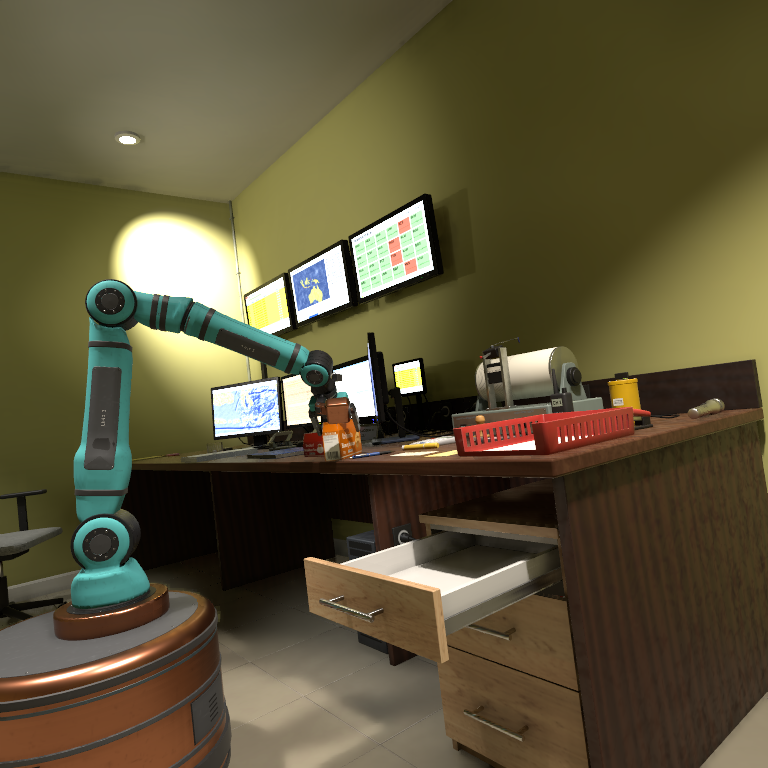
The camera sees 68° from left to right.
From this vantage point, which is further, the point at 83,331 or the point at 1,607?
the point at 83,331

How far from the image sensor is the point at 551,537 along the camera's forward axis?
1141 millimetres

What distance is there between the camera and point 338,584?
44.70 inches

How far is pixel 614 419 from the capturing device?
4.122 ft

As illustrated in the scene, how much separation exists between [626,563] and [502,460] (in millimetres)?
349

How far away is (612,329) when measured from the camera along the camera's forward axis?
6.828ft

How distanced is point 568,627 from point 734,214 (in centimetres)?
138.3

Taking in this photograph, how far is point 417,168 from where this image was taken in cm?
283.5

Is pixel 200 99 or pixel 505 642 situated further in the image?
pixel 200 99

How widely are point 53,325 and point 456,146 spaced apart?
9.282 feet

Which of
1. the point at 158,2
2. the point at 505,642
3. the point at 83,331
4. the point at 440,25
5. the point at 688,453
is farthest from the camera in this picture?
the point at 83,331

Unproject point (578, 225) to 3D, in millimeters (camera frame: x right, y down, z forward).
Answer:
(744, -606, 2161)

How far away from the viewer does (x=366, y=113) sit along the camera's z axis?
312.5 cm

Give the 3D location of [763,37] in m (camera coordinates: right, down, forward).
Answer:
(1.112, -1.015, 1.656)

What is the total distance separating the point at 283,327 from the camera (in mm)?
3732

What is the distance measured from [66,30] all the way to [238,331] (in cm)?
198.8

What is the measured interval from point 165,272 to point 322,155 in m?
1.55

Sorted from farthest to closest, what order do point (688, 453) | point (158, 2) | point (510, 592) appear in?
point (158, 2), point (688, 453), point (510, 592)

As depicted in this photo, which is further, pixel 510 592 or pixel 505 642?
pixel 505 642

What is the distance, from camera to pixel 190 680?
4.149ft

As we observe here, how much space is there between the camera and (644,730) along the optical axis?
1144mm

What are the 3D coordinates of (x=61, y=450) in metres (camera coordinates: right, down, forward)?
(-2.090, 0.431, 3.663)

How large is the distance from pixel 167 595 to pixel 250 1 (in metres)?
2.41
